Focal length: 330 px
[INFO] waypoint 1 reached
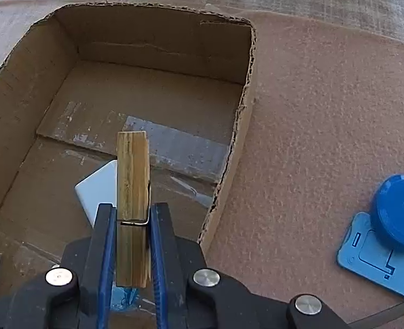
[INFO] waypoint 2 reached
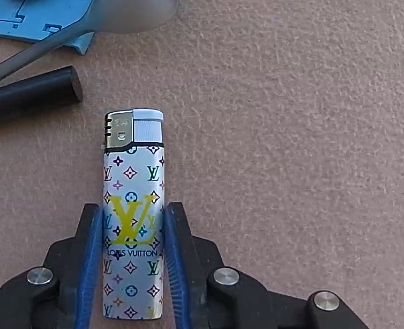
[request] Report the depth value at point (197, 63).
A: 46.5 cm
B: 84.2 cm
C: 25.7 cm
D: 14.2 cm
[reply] D
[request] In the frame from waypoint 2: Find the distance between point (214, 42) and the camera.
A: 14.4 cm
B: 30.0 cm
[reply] A
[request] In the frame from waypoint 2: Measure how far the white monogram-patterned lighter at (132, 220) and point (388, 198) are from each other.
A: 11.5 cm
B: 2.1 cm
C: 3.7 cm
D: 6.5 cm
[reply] A
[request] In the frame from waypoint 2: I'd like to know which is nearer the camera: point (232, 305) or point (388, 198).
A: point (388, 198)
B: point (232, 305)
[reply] B
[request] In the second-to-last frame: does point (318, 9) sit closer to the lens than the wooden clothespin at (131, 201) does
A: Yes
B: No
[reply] B
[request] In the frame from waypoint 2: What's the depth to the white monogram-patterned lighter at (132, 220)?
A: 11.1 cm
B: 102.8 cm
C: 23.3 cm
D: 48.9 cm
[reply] A
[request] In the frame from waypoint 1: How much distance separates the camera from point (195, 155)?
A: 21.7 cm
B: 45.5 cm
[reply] A
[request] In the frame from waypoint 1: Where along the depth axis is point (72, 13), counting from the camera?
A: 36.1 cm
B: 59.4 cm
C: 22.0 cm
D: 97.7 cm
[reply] C
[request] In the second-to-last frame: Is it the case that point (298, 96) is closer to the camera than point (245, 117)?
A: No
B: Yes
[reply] A
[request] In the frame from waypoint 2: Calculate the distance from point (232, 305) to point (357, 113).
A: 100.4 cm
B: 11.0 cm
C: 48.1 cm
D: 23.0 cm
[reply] B
